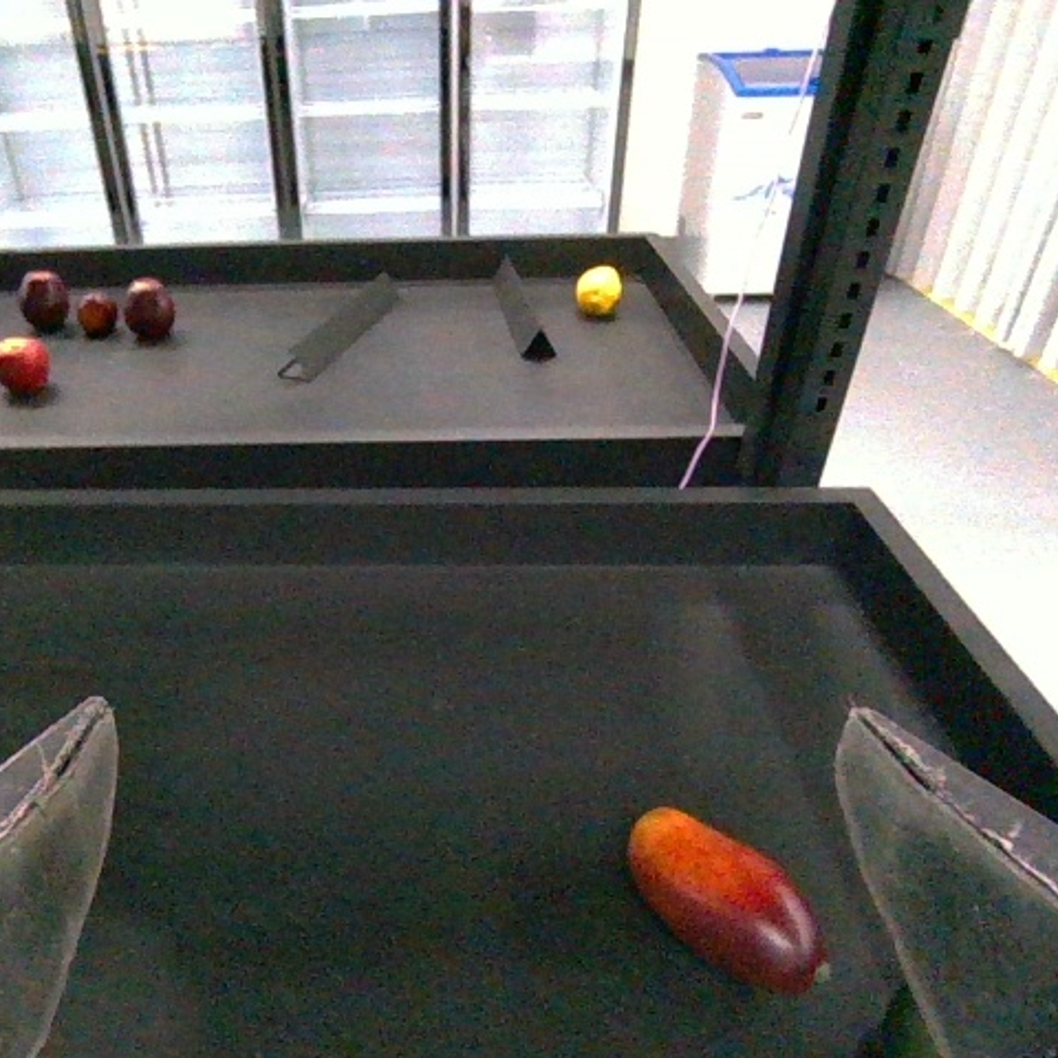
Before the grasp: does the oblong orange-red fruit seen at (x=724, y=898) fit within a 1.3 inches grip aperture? nope
